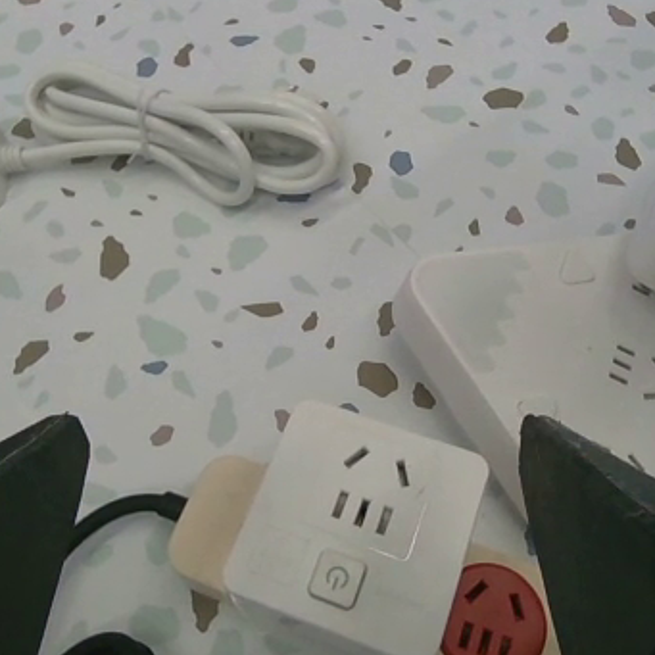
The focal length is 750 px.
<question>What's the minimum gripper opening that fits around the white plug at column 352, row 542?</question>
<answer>~6 centimeters</answer>
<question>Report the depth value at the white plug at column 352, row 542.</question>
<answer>~20 centimeters</answer>
